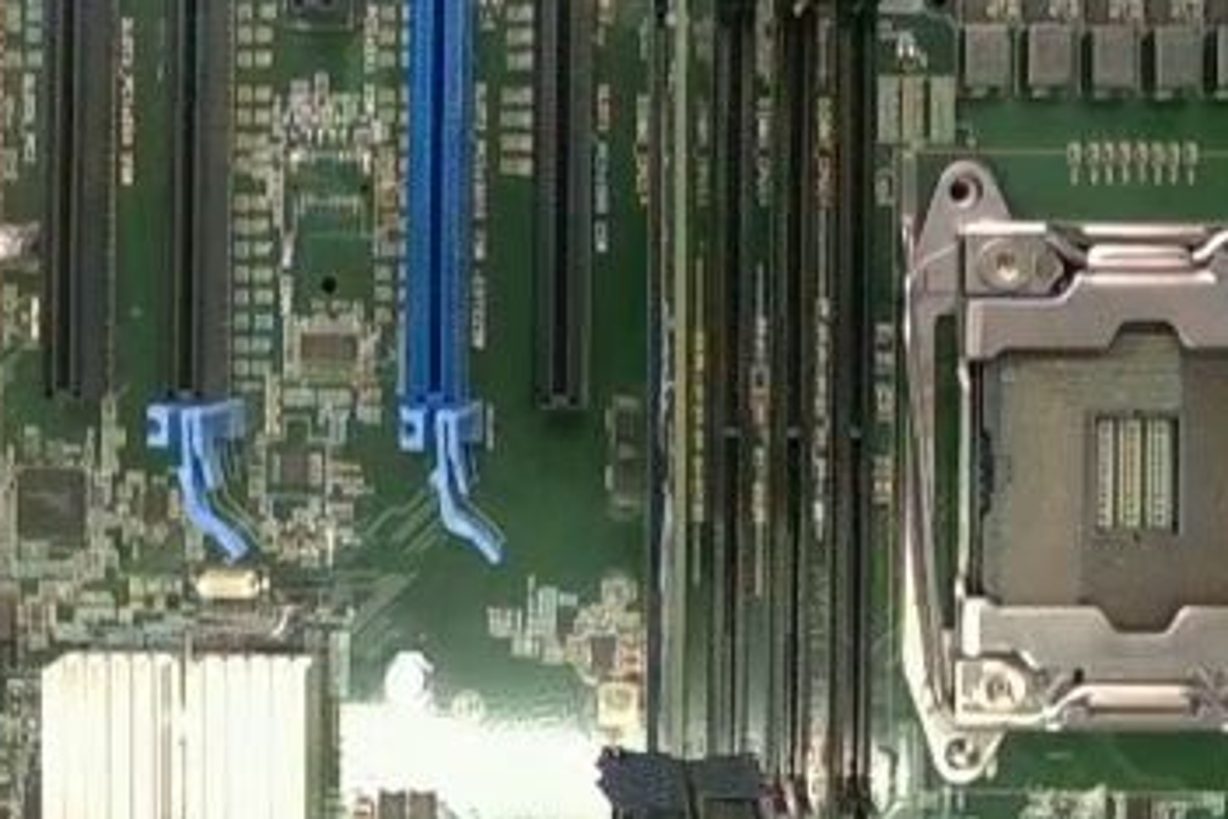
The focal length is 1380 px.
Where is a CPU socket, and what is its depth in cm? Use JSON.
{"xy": [1145, 547], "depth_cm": 22.7}
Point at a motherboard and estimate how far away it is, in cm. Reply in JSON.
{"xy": [816, 183], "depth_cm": 23.1}
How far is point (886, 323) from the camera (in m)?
0.231
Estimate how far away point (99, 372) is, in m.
0.232
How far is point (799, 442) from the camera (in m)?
0.230
